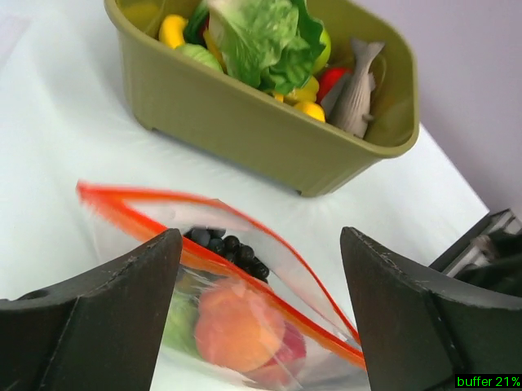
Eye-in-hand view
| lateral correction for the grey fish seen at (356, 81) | Right. |
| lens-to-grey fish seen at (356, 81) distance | 491 mm. |
